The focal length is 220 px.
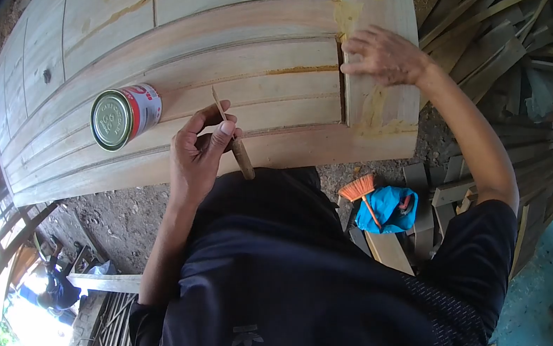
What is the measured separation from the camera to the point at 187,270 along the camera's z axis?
27.2 centimetres

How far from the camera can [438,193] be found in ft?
3.95

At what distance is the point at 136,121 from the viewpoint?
0.990ft

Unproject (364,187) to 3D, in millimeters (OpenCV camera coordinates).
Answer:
(618, 96, 1426)

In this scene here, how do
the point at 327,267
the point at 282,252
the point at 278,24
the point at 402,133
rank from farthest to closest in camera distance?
the point at 402,133
the point at 278,24
the point at 282,252
the point at 327,267

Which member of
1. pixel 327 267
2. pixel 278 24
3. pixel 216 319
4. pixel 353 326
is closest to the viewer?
pixel 353 326

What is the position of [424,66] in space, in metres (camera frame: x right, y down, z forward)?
(0.229, -0.172, 0.249)

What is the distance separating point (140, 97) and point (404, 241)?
1.88 metres

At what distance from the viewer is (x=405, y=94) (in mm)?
368

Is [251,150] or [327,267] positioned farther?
[251,150]

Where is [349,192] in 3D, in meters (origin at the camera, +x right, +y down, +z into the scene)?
(0.508, 0.136, 1.450)

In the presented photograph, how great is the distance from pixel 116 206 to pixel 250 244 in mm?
1887

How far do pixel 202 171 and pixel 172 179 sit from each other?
0.152 ft

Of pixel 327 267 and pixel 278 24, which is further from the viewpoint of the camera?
pixel 278 24

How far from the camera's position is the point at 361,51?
279 mm

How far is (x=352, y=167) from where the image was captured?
1.43 meters

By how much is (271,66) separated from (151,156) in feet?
1.05

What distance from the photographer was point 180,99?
380 millimetres

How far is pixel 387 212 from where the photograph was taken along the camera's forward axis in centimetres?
133.2

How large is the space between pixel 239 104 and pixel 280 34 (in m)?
0.15

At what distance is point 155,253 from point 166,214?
0.07 m

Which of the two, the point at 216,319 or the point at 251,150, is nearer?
the point at 216,319

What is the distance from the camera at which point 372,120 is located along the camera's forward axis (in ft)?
1.29
